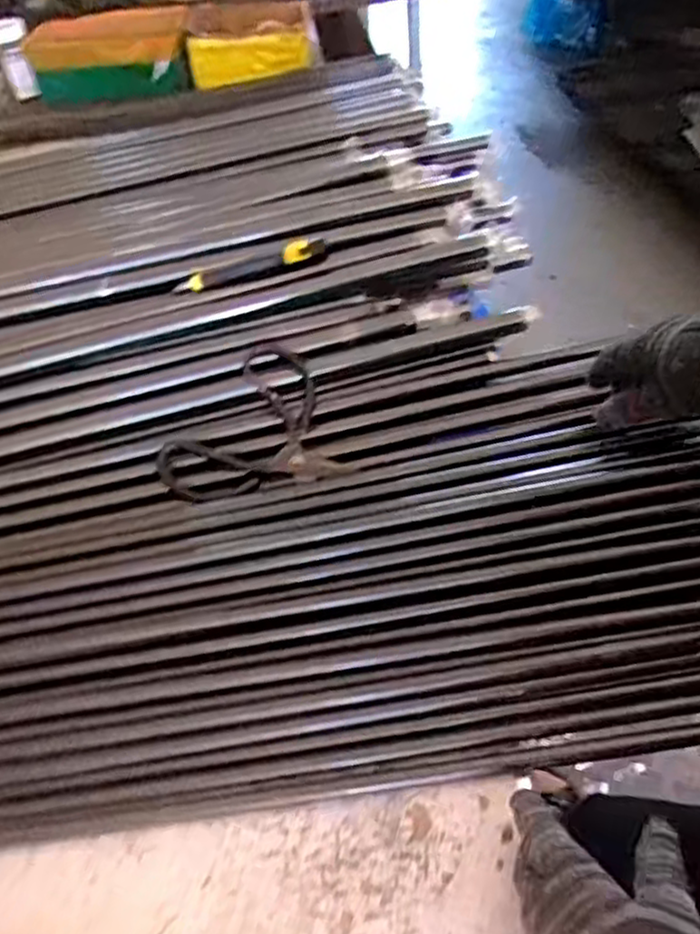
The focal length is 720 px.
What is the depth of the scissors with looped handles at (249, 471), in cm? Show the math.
Endpoints: (156, 470), (316, 394)
True span ≈ 15.9 cm
Span in pixels = √((316 - 156)² + (470 - 394)²) = 177 px
Distance from the camera = focal length × true span / span in pixels = 720 × 15.9 / 177 = 64.7 cm
